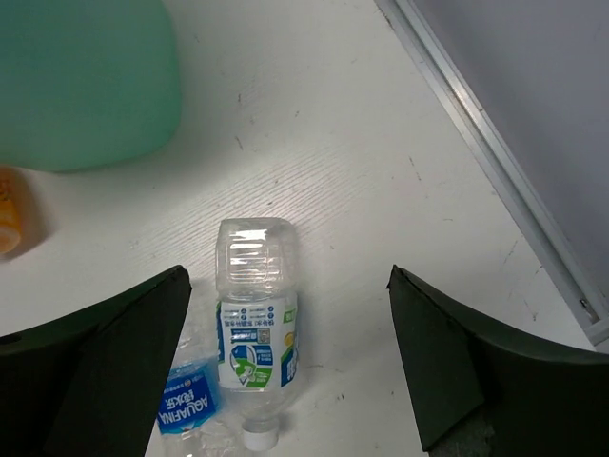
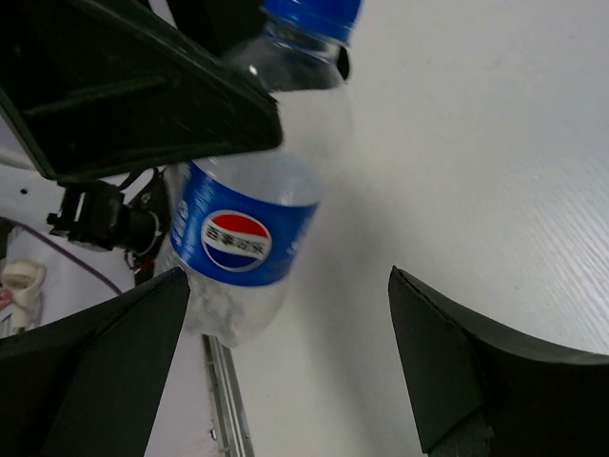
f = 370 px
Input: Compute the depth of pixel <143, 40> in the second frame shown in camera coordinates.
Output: Roughly 4.0 inches from the viewpoint.
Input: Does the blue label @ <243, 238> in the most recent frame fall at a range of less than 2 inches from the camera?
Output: no
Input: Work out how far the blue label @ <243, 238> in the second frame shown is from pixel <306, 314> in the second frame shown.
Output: About 10.0 inches, straight-line.
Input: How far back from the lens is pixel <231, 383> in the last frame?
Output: The depth is 16.3 inches.
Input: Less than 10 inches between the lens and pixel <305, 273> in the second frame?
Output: no
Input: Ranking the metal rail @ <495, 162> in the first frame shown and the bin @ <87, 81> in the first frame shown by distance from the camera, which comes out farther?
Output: The metal rail is deeper.
